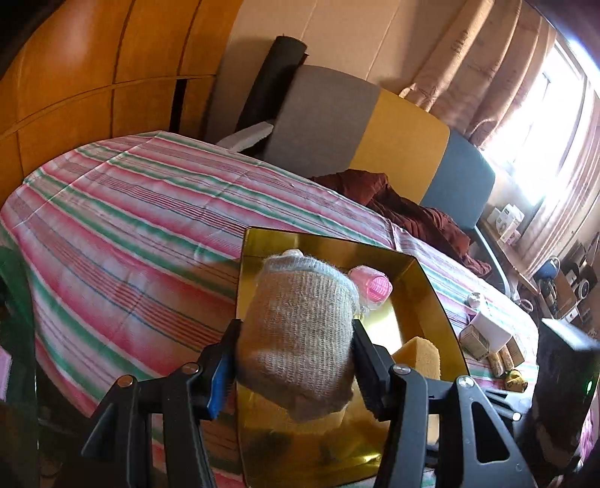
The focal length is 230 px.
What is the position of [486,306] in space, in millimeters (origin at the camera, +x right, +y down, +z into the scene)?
(510, 117, 450)

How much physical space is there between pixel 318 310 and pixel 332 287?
0.62 inches

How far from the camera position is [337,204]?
49.3cm

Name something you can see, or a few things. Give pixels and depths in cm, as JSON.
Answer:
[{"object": "gold tray", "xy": [431, 295], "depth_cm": 30.0}, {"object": "grey knitted sock", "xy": [300, 338], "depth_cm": 9.2}]

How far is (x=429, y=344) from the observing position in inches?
8.50

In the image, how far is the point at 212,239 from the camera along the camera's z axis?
31.3cm

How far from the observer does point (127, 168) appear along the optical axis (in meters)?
0.38

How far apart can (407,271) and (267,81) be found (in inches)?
41.17

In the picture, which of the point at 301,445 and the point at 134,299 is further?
the point at 134,299

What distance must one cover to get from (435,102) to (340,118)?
1.911 ft

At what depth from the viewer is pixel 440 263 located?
48.8cm

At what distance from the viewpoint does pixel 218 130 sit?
3.947ft

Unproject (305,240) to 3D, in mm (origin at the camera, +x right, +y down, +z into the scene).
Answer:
(13, -29, 304)

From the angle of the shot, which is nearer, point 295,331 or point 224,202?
point 295,331

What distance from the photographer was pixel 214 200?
37.5cm

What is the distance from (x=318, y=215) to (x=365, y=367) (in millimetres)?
377

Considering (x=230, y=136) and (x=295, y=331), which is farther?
(x=230, y=136)

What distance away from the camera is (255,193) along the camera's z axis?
16.82 inches
